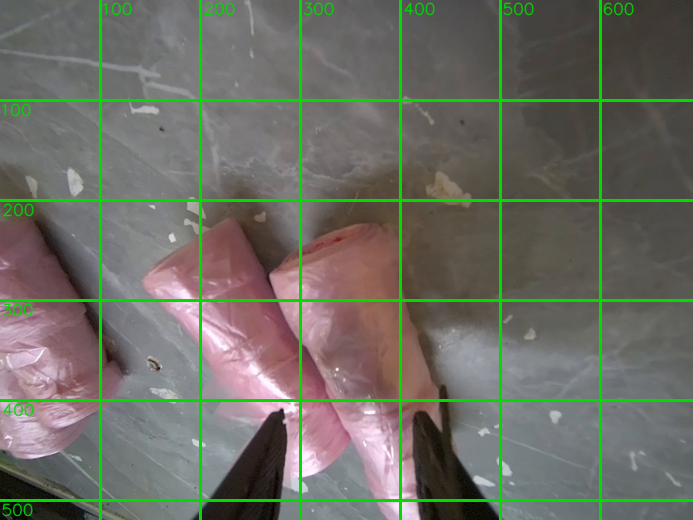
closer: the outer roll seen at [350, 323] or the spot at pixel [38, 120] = outer roll seen at [350, 323]
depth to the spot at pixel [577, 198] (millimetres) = 93
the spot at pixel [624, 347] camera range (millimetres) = 104
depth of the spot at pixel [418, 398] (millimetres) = 104
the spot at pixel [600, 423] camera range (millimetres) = 116
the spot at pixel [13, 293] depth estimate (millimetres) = 135
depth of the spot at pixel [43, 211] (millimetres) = 154
